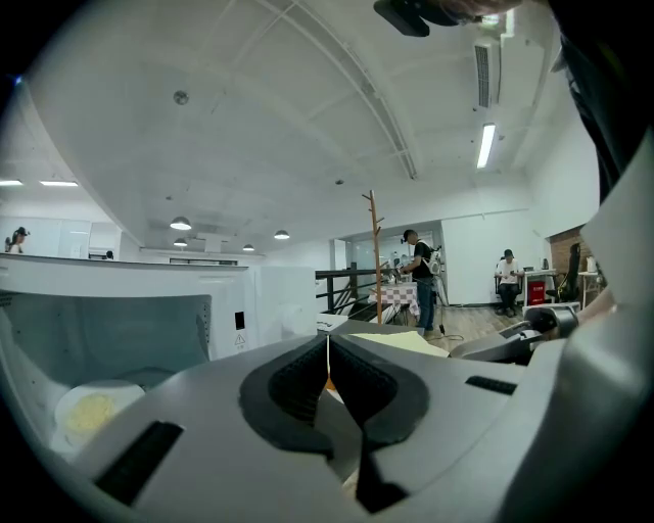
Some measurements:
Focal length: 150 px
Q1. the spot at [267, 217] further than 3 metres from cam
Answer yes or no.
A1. yes

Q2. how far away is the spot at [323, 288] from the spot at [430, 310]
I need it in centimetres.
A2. 225 centimetres

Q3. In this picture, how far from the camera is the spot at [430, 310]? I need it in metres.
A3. 2.07 metres

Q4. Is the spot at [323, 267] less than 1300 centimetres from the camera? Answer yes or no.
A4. yes

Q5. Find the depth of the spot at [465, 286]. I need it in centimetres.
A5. 299 centimetres

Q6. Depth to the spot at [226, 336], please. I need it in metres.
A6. 0.16 metres

